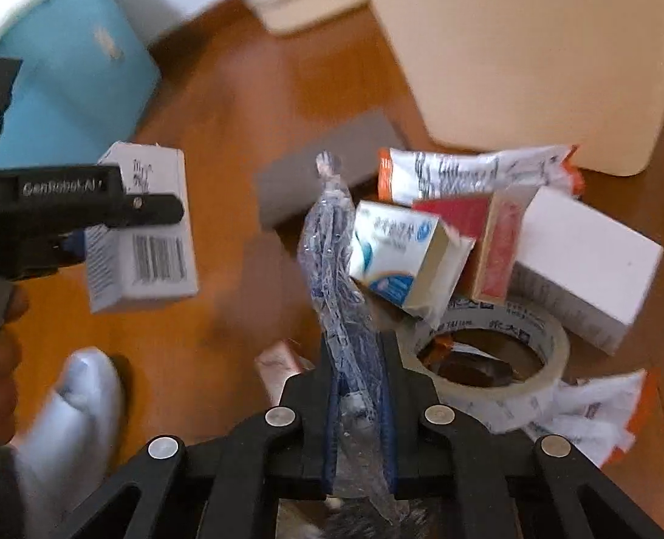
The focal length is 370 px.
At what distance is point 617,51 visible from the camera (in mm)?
142

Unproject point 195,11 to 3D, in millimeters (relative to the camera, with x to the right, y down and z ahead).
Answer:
(-359, -645, 745)

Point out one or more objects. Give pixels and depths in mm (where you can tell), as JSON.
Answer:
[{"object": "crumpled clear plastic wrapper", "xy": [344, 271]}, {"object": "cream bin", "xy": [530, 2], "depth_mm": 148}, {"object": "red box", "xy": [488, 233], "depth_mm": 178}, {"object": "white box", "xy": [583, 271], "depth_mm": 167}]

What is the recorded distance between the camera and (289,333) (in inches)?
11.64

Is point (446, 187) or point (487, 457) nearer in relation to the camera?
point (487, 457)

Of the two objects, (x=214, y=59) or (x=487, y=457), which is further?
(x=214, y=59)

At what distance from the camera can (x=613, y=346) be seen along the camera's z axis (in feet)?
0.570

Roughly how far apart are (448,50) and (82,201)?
0.764ft

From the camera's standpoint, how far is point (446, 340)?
227 mm

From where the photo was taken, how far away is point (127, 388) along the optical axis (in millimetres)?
348

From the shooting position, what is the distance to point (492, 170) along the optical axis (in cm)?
23.3

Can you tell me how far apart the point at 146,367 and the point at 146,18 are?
890mm

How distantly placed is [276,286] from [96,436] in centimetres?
25.1

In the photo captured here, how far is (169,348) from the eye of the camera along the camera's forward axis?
346 mm

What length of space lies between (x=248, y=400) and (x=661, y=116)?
37.8cm

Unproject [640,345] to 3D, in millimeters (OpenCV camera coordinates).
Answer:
(196, 53, 179)

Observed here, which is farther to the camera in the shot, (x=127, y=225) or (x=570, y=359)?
(x=570, y=359)

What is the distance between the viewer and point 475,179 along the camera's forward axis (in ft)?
0.790
